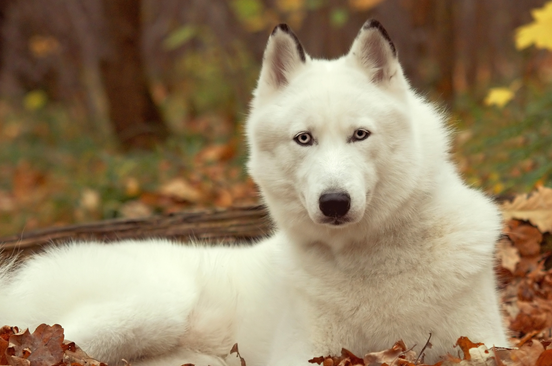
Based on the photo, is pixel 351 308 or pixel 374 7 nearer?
pixel 351 308

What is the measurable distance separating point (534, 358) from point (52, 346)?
200 centimetres

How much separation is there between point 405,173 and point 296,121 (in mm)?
527

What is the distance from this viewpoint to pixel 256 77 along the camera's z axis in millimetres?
13322

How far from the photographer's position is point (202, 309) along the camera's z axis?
408 cm

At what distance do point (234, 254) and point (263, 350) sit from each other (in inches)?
25.3

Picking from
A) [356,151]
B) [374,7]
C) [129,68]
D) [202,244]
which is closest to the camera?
[356,151]

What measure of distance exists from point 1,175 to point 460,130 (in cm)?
684

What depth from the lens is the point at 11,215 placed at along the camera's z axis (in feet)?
28.5

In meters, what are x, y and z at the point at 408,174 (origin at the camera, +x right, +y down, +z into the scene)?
(0.58, -0.04, 3.61)

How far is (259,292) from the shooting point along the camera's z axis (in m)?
4.13

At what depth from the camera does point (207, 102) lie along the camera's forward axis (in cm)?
1486

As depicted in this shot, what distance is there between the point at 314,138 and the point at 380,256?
1.98 feet

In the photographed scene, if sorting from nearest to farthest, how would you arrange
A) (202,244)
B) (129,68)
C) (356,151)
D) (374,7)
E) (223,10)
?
1. (356,151)
2. (202,244)
3. (129,68)
4. (223,10)
5. (374,7)

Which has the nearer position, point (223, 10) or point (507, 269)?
point (507, 269)

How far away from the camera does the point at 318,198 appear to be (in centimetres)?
335

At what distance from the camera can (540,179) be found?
5707 mm

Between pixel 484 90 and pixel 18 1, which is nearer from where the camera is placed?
pixel 484 90

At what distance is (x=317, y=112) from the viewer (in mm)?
3576

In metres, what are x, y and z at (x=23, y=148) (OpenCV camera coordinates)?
(-3.86, -0.54, 12.96)

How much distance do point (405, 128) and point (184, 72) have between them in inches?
618

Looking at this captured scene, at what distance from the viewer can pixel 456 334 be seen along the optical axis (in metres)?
3.56

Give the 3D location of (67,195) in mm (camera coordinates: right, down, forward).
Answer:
(-1946, 115, 7904)
